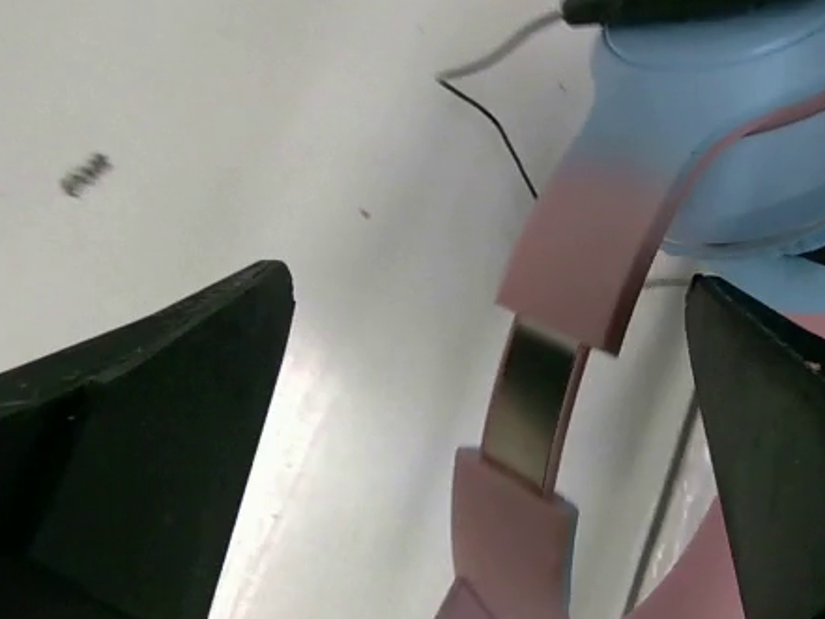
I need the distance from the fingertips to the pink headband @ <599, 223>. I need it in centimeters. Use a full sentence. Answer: The pink headband @ <599, 223> is located 3.0 cm from the end effector's fingertips.
